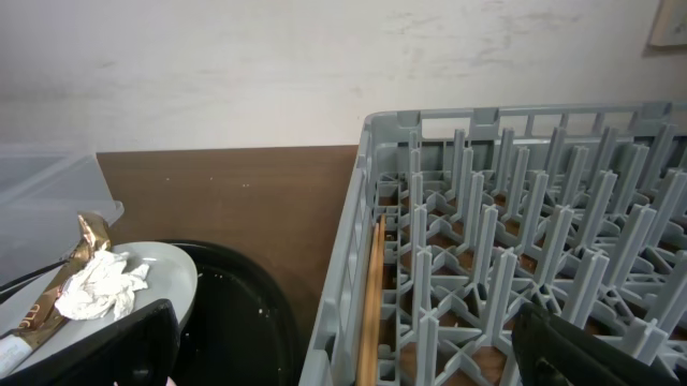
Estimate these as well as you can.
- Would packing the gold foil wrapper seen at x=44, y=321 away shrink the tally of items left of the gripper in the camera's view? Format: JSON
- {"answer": "yes"}
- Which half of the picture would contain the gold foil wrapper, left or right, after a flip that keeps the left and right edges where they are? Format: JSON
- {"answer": "left"}
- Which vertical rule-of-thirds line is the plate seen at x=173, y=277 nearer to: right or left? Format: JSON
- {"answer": "left"}
